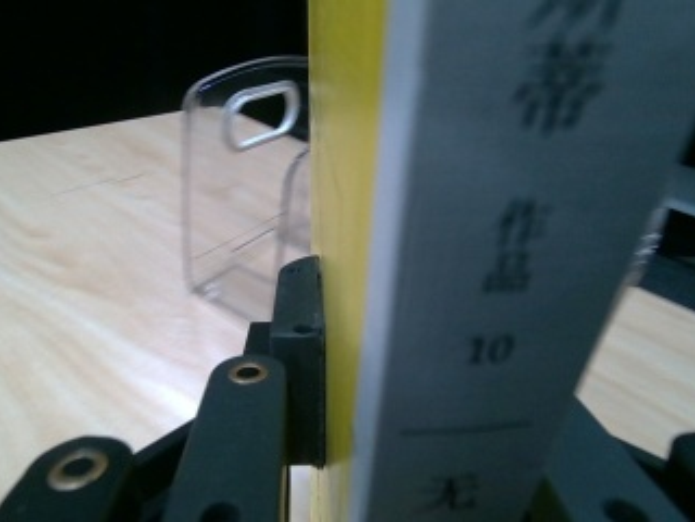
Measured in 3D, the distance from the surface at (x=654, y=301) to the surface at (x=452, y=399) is 0.454 m.
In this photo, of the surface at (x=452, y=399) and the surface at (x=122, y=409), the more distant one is the surface at (x=122, y=409).
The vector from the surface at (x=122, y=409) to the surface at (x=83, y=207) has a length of 0.237 m.
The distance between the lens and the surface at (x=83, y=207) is 0.407 m.
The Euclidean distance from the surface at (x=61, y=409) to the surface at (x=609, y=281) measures 0.275 m.
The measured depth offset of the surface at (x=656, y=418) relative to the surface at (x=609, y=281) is 0.265 m.
